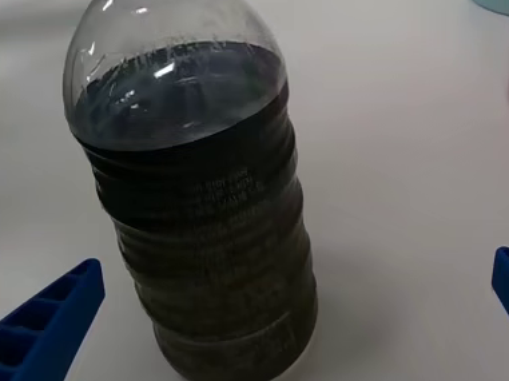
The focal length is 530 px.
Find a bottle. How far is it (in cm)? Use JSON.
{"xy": [181, 111], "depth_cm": 13.7}
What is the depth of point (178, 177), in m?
0.143
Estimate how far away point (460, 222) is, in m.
0.266
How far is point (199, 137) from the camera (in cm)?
13.9
